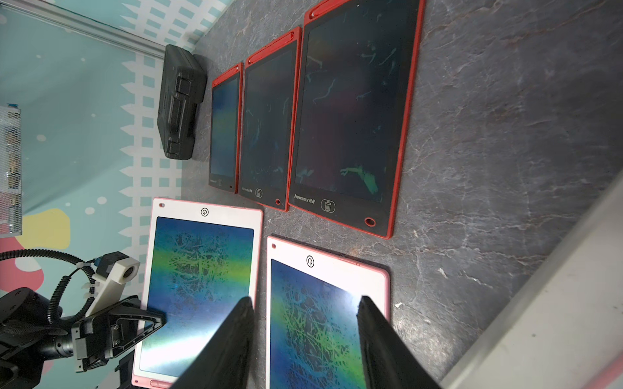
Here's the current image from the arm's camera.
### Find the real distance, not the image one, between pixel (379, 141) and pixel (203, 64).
Around 0.546 m

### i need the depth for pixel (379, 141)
Around 0.197 m

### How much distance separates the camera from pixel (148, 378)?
Around 0.370 m

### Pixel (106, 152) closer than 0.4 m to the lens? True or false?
False

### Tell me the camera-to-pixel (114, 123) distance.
Around 0.638 m

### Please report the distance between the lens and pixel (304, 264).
Around 0.272 m

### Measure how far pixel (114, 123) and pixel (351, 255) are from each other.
Around 0.794 m

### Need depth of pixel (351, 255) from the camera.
Around 0.226 m

